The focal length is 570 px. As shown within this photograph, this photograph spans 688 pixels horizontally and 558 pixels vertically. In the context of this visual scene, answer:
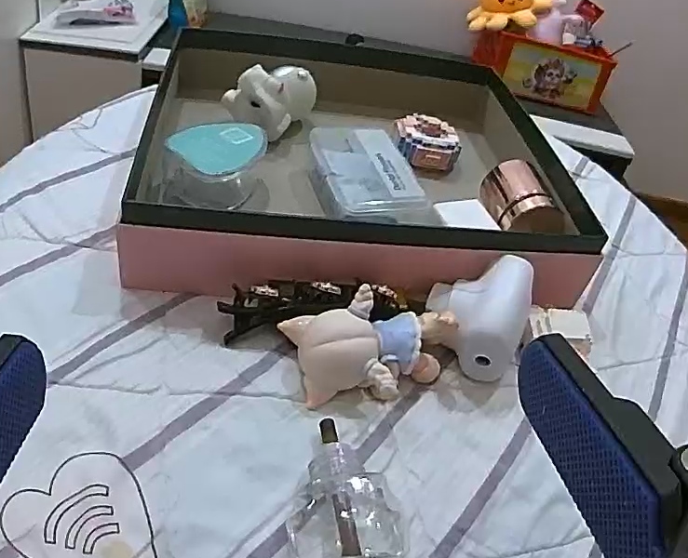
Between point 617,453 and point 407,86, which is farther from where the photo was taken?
point 407,86

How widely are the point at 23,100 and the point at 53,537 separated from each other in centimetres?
125.6

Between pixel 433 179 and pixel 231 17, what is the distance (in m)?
1.171

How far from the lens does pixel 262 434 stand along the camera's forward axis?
0.258 meters

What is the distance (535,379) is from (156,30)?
1289 millimetres

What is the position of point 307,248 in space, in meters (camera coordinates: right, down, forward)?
(-0.019, -0.015, 0.294)

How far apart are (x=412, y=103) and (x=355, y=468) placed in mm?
344

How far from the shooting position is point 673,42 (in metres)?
1.415

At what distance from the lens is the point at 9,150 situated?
115.0cm

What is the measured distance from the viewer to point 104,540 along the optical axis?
20.2 cm

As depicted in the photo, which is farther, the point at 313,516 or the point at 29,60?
the point at 29,60

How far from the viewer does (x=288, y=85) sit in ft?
1.338

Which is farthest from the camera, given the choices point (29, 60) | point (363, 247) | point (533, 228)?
point (29, 60)

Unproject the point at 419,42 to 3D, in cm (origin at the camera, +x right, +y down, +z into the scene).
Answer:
(21.4, -62.7, 144.3)

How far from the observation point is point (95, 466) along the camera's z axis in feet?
0.734

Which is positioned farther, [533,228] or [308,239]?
[533,228]

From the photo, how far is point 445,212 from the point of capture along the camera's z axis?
1.189ft

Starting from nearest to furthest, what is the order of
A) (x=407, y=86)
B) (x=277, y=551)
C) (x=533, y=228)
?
1. (x=277, y=551)
2. (x=533, y=228)
3. (x=407, y=86)

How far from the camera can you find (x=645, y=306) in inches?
14.69

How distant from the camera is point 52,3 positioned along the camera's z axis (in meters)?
1.149

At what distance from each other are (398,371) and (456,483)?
2.57 inches

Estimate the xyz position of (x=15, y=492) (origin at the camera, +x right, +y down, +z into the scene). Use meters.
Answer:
(-0.134, 0.098, 0.204)

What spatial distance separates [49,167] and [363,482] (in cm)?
28.6
